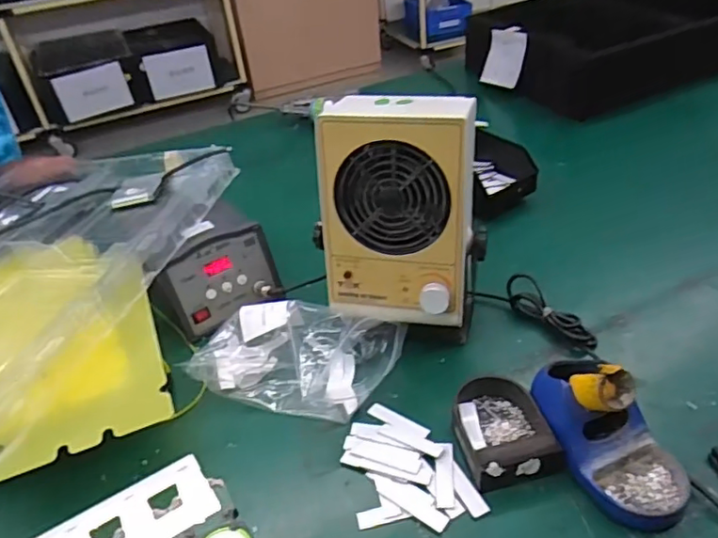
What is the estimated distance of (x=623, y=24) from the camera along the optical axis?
3.352 ft

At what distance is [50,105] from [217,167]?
7.120ft

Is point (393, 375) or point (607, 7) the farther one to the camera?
point (607, 7)

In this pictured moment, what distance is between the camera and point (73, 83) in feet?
8.06

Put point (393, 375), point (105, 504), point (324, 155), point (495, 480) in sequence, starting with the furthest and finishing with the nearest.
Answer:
point (393, 375), point (324, 155), point (495, 480), point (105, 504)

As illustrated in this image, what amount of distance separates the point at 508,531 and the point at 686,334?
290mm

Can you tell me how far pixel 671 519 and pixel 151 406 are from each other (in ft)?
1.39

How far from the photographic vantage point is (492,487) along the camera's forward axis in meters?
0.48

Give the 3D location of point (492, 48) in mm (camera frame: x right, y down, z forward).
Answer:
(255, -421, 1112)

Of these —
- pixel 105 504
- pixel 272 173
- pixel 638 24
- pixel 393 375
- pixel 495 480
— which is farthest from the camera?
pixel 272 173

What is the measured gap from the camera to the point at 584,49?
101.3 centimetres

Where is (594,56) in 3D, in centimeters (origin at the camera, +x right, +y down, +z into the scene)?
(40.9, -36.8, 100.7)

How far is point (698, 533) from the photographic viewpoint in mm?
441

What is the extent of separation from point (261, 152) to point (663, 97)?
78.5 centimetres

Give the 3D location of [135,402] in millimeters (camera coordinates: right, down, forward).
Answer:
(-186, 111, 495)

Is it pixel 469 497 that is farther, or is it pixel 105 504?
pixel 469 497

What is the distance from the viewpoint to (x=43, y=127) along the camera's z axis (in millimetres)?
2511

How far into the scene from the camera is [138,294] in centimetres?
58.2

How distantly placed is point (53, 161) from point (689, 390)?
3.207 feet

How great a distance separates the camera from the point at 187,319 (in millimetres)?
670

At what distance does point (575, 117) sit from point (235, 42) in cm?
201.2

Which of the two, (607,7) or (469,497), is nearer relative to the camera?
(469,497)

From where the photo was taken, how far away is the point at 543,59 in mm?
1034
